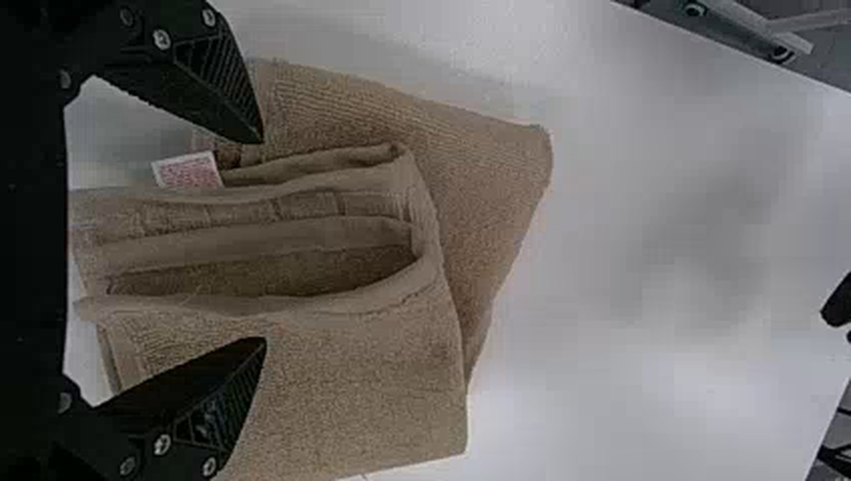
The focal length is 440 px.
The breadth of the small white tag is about 14mm.
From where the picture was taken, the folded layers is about 221mm away.
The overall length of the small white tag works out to 27mm.
